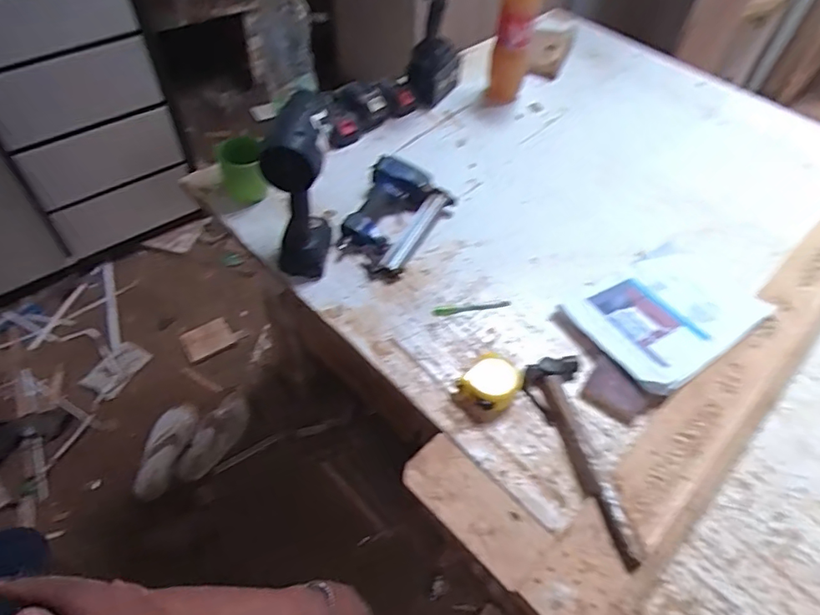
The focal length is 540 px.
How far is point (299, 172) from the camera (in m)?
0.809
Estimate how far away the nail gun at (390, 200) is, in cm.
95.3
